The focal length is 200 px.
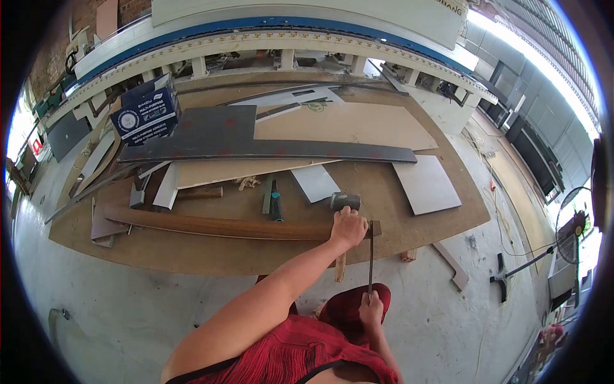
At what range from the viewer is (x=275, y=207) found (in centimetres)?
56.5

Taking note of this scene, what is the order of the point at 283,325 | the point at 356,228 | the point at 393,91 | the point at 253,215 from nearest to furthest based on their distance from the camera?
the point at 283,325, the point at 356,228, the point at 253,215, the point at 393,91

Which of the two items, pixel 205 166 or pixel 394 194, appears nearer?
pixel 205 166

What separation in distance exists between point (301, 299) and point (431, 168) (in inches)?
36.25

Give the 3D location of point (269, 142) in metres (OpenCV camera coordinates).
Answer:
(-0.134, -0.136, 0.656)

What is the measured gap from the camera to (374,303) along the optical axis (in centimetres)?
43.1

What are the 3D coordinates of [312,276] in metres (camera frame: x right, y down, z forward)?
(0.009, 0.181, 0.350)

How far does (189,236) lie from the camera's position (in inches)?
17.83

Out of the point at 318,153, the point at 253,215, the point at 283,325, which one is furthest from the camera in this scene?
the point at 318,153

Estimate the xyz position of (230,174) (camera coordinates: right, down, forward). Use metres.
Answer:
(-0.242, -0.024, 0.579)

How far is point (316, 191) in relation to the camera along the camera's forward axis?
1.991 feet

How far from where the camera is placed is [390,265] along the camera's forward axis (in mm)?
1085

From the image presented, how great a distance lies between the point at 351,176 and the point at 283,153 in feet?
0.831

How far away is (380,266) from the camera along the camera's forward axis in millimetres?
1063

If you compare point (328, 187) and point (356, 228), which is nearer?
point (356, 228)

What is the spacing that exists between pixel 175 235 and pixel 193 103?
0.744 meters

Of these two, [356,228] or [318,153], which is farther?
[318,153]

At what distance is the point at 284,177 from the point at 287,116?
0.906ft

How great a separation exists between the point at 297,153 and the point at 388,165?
36.3cm

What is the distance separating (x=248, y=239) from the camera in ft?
1.573

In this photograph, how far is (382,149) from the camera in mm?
769

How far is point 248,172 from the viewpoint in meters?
0.600

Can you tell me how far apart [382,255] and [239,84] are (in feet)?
3.585
